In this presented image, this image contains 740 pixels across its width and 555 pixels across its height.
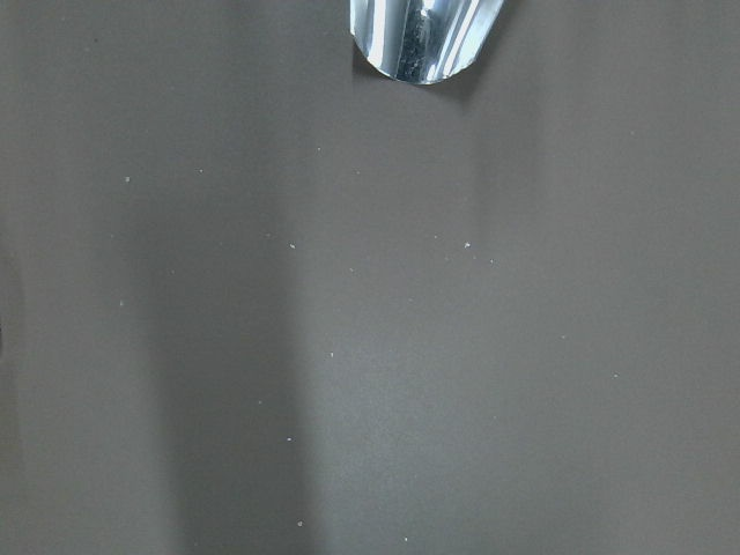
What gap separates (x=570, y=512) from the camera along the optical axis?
1.115ft

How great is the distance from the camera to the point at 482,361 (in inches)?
12.90

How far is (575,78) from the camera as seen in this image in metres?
0.31

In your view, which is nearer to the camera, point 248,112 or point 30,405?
point 248,112

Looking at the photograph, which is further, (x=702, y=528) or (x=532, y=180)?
(x=702, y=528)

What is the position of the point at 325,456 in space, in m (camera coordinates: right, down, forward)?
(-0.029, 0.113, 0.335)

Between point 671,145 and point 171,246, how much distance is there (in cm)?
30.0

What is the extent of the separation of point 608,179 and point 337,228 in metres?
0.16

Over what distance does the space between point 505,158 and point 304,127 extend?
0.389ft

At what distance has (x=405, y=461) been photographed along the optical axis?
33.6 centimetres

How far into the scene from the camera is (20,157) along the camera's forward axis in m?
0.31

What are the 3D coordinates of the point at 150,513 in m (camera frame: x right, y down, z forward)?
(-0.140, 0.152, 0.340)

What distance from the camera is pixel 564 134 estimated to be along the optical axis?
310 mm

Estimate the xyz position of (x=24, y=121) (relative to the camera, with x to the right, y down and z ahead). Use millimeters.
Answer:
(-201, -89, 310)

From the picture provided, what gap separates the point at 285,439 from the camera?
33.4 cm

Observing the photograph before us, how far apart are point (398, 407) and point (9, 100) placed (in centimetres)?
29.2

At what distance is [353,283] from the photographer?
12.66 inches

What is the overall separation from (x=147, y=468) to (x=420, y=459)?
0.563 feet

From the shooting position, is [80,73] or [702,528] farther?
[702,528]

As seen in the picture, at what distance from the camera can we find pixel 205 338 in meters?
0.33

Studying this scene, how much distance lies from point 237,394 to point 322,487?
0.261 ft
